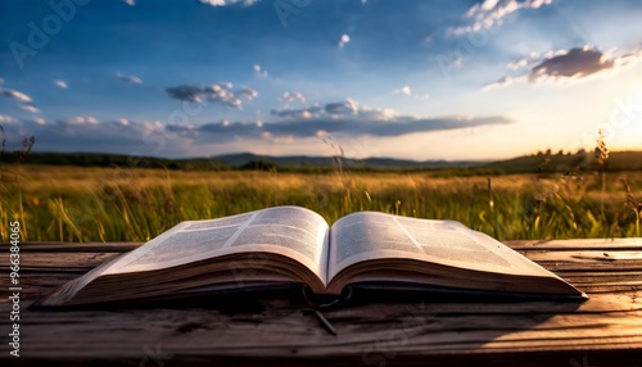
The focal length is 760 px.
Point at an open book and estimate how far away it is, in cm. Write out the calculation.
Location: (310, 261)
Edges: (40, 303), (579, 291)
Apparent size = √((579 - 40)² + (303 - 291)²) = 539 px
Physical size ≈ 31.0 cm
Distance = focal length · physical size / apparent size = 760 · 31.0 / 539 = 43.7 cm
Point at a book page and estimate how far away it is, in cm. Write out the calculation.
Location: (236, 238)
Edges: (105, 271), (326, 230)
Apparent size = √((326 - 105)² + (271 - 230)²) = 225 px
Physical size ≈ 14.1 cm
Distance = focal length · physical size / apparent size = 760 · 14.1 / 225 = 47.6 cm
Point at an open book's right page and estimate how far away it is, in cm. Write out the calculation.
Location: (420, 245)
Edges: (330, 232), (554, 276)
Apparent size = √((554 - 330)² + (276 - 232)²) = 228 px
Physical size ≈ 14.3 cm
Distance = focal length · physical size / apparent size = 760 · 14.3 / 228 = 47.7 cm
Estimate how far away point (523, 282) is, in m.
0.434
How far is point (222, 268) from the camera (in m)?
0.429
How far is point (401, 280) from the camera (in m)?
0.434
